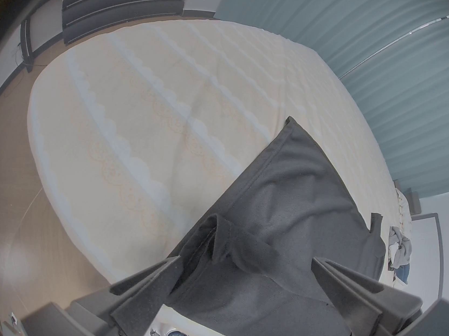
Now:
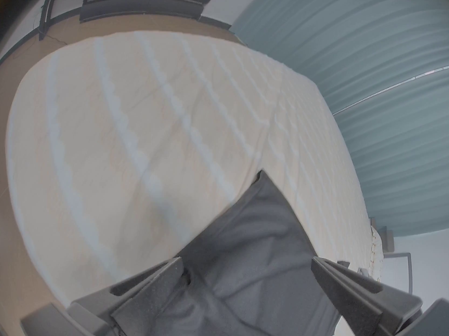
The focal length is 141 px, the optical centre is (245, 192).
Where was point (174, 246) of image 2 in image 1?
[226, 179]
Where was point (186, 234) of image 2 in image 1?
[236, 167]
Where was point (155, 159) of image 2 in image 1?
[196, 108]
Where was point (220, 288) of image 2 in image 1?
[275, 222]
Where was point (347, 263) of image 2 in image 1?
[380, 216]
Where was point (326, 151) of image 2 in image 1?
[340, 109]
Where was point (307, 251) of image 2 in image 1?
[344, 196]
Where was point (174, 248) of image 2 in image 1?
[226, 181]
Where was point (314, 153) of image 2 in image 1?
[330, 109]
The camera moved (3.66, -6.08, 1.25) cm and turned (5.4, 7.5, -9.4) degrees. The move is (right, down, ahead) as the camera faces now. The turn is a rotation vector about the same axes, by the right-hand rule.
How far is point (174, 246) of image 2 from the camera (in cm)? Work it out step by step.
In image 1: (226, 179)
Lens distortion: too large to triangulate
Depth by eye ≈ 13.1 cm
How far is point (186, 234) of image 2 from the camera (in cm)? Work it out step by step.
In image 1: (236, 167)
Lens distortion: small
Without the rotation = (236, 167) rotated by (-5.4, -7.5, 9.4) degrees = (221, 178)
Shift in y = 178 - 234 = -56 px
Pixels from centre = 178 - 192 = -14 px
Depth = (focal length × move down - pixels from centre × move ahead) / shift = (141 × (-6.08) - (-14) × 1.25) / (-56) = (-857.28 - (-17.5)) / (-56) = -839.78 / (-56) = 15.0 cm
